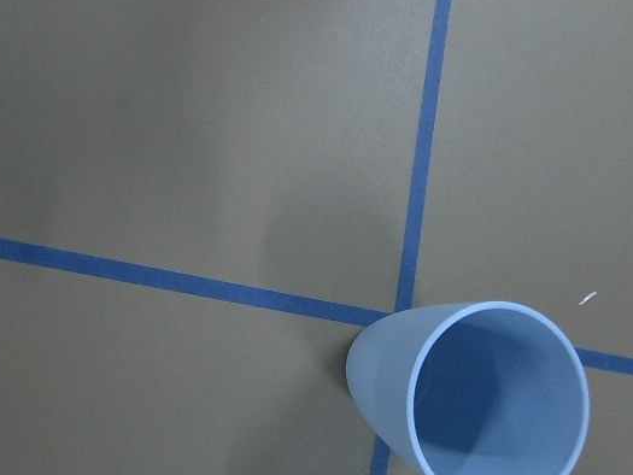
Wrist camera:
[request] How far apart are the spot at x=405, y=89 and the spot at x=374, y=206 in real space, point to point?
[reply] About 7.4 cm apart.
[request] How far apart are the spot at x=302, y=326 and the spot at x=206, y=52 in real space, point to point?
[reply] About 16.0 cm apart.
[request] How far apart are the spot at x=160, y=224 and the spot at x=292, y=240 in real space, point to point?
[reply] About 7.1 cm apart.
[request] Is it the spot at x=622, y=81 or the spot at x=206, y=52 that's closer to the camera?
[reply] The nearer one is the spot at x=206, y=52.
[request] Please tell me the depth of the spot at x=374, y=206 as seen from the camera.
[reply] Maybe 32.5 cm.
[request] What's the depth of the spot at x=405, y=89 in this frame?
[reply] I'd estimate 33.7 cm.
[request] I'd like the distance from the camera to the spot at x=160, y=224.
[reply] 29.3 cm.
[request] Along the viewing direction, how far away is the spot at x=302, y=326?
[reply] I'd estimate 30.8 cm.
